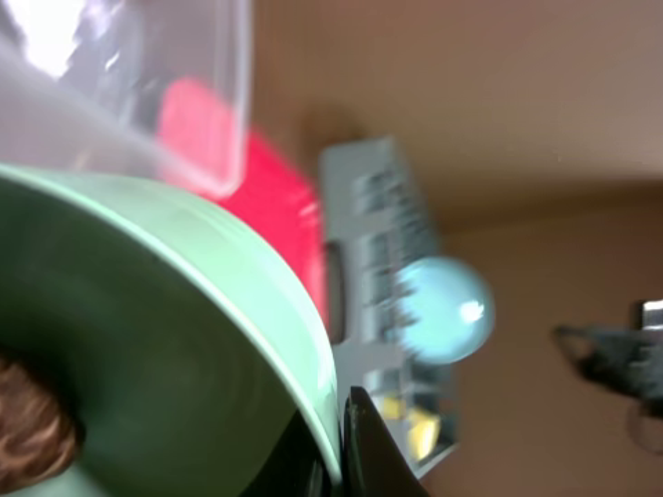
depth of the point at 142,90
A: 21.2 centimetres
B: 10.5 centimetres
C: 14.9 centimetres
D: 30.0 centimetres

D

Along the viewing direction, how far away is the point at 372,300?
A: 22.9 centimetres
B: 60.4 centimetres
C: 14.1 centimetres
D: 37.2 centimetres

B

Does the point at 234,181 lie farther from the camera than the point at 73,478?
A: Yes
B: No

A

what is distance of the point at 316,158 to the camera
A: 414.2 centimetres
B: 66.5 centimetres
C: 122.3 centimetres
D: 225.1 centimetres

B

